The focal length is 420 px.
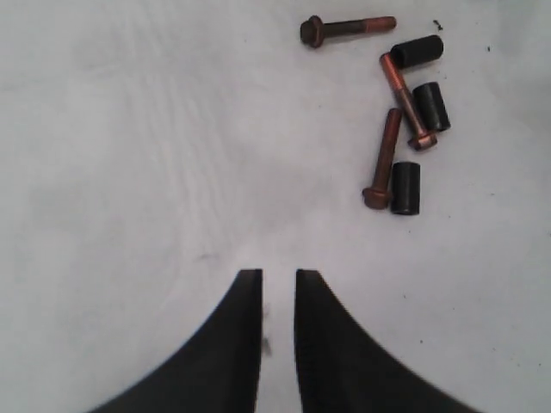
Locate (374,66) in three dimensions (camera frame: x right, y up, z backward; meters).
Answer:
(0.076, 0.094, -0.330)

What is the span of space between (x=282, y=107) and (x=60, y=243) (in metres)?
0.16

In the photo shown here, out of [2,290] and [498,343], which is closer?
[2,290]

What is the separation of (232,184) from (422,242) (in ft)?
0.45

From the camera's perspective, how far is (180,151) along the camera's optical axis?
26.4 cm

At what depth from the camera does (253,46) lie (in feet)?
0.99

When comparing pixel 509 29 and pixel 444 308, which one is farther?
pixel 509 29

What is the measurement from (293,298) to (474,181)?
0.17 meters

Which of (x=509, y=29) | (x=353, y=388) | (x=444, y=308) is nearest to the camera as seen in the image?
(x=353, y=388)

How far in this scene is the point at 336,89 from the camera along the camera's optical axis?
0.31 m

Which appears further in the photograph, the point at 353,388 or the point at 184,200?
the point at 184,200

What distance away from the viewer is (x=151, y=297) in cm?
23.4

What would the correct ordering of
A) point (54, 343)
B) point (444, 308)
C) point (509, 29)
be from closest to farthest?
point (54, 343), point (444, 308), point (509, 29)

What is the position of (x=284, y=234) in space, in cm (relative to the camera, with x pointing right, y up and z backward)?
(0.5, -2.9, -26.6)

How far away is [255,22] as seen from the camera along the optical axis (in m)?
0.31

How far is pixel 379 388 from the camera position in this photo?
6.5 cm

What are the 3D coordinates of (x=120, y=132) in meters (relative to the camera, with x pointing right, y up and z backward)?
(-0.093, 0.034, -0.257)

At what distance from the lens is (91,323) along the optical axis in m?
0.22

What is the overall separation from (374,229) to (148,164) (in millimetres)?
151

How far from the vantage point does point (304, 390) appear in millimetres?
100

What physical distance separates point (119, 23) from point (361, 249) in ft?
0.70

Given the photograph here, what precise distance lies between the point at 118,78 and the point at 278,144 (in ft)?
0.36

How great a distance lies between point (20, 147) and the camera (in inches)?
9.42
